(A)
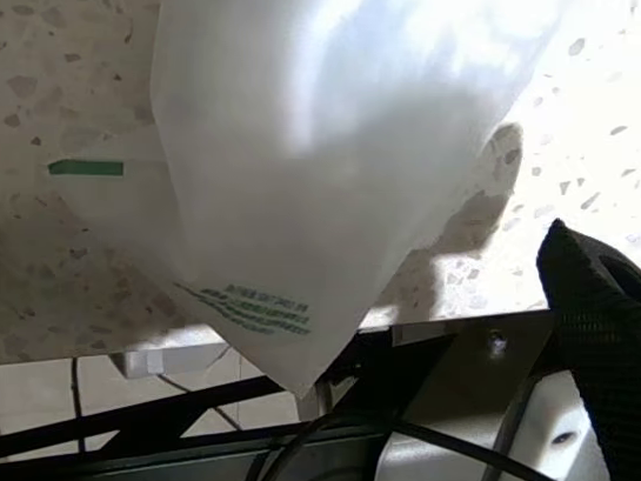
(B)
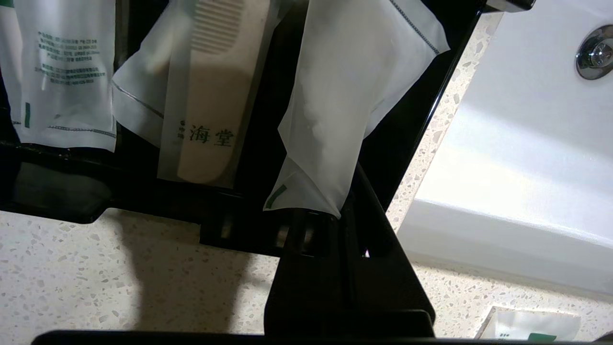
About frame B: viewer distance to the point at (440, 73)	12.8 centimeters
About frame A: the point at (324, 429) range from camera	30.4 centimeters
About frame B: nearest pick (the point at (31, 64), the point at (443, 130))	The point at (31, 64)
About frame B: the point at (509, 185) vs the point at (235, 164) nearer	The point at (235, 164)
